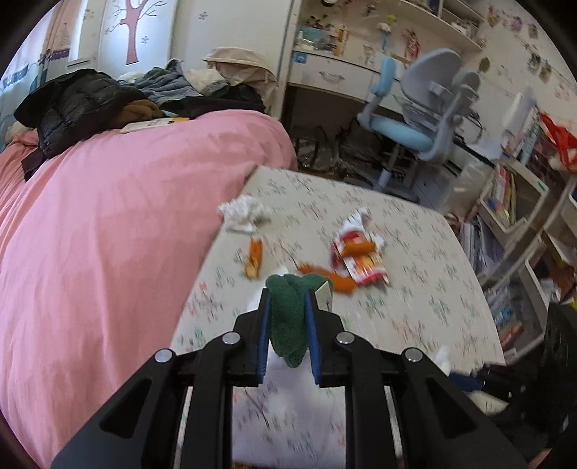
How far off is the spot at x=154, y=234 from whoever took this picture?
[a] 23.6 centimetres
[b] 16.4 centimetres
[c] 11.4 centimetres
a
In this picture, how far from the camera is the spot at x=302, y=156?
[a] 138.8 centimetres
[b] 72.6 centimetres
a
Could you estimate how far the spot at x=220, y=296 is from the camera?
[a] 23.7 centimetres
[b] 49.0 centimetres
a
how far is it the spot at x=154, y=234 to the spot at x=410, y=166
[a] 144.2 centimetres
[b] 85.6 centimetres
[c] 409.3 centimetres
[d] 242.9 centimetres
a
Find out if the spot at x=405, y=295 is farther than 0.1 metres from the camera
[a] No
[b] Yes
b
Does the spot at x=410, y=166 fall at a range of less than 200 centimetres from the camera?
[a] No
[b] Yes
b
